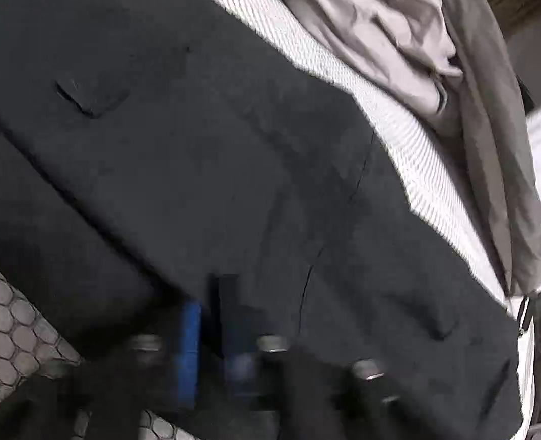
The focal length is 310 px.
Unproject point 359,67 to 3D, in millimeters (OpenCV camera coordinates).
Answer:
(154, -241, 450)

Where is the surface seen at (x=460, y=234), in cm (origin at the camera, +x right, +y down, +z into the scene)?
(33.3, 2.7, 46.9)

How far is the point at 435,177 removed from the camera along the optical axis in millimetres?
483

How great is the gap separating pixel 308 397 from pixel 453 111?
0.662 meters

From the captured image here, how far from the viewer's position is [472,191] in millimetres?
629

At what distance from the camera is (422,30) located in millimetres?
426

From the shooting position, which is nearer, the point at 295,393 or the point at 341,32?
the point at 295,393

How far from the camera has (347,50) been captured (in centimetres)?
44.1

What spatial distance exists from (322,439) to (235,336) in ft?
0.144

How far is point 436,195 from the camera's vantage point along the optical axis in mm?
447

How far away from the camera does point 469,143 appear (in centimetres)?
56.3

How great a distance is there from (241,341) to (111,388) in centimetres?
4.0

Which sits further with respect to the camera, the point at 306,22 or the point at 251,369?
the point at 306,22

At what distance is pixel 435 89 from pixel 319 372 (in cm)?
61.4

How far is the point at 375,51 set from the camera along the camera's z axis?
1.453ft

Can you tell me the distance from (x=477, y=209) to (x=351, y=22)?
0.501 meters

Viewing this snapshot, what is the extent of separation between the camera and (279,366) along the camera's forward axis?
76 millimetres

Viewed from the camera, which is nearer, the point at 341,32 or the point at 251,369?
the point at 251,369

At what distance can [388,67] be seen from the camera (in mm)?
463

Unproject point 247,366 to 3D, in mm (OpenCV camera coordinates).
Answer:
(-5, 39, 77)

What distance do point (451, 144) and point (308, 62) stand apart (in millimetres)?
458
